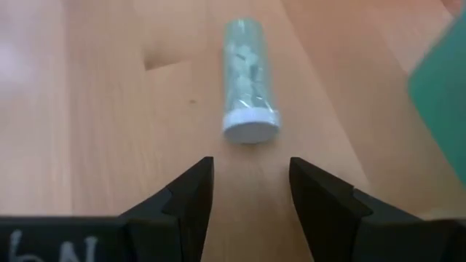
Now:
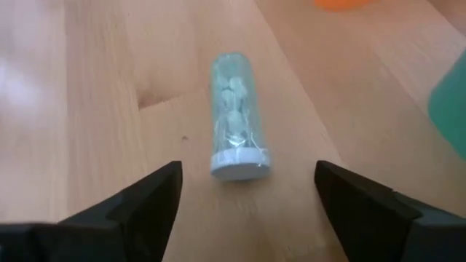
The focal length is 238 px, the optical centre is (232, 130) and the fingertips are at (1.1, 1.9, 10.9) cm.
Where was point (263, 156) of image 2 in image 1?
[274, 116]
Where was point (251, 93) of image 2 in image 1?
[263, 59]
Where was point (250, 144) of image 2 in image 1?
[262, 105]
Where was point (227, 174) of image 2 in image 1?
[239, 133]
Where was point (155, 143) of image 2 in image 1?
[163, 105]
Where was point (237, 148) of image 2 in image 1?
[249, 108]
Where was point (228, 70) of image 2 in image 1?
[241, 38]
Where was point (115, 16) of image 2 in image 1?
out of view
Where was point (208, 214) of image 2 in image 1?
[216, 175]
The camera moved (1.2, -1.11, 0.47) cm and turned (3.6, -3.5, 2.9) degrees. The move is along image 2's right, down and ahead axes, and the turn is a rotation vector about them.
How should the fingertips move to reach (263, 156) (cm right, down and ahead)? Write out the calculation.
Same point in image 1: (274, 116)
Lens distortion: small
Without the rotation = (274, 116) rotated by (-3.6, 3.5, -2.9) degrees = (289, 128)
Disparity in y = 128 − 156 = -28 px
Pixels from centre = 128 − 130 = -2 px
Depth = (focal length × move down − pixels from centre × move ahead) ÷ disparity = (238 × (-1.11) − (-2) × 0.47) ÷ (-28) = (-264.18 − (-0.94)) ÷ (-28) = -263.24 ÷ (-28) = 9.4 cm
Right of the camera = (x − centre x) × depth ÷ focal length = (263 − 232) × 9.4 ÷ 238 = 1.2 cm
Down from the camera = (y − centre y) × depth ÷ focal length = (156 − 130) × 9.4 ÷ 238 = 1.0 cm
From the fingertips = (right, down, depth) − fingertips = (1.2, 1.0, 9.4) − (1.1, 1.9, 10.9) = (0.1, -0.9, -1.5) cm
Between the fingers? maybe
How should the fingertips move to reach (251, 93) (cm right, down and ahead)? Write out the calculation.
Same point in image 1: (263, 59)
Lens distortion: small
Without the rotation = (263, 59) rotated by (-3.6, 3.5, -2.9) degrees = (274, 73)
Disparity in x = 274 − 251 = 23 px
Pixels from centre = 274 − 232 = 42 px
Depth = (focal length × move right − pixels from centre × move ahead) ÷ disparity = (238 × 1.2 − 42 × 0.47) ÷ 23 = (285.6 − 19.74) ÷ 23 = 265.86 ÷ 23 = 11.6 cm
Right of the camera = (x − centre x) × depth ÷ focal length = (251 − 232) × 11.6 ÷ 238 = 0.9 cm
Down from the camera = (y − centre y) × depth ÷ focal length = (93 − 130) × 11.6 ÷ 238 = -1.8 cm
From the fingertips = (right, down, depth) − fingertips = (0.9, -1.8, 11.6) − (1.1, 1.9, 10.9) = (-0.2, -3.7, 0.7) cm
Between the fingers? no
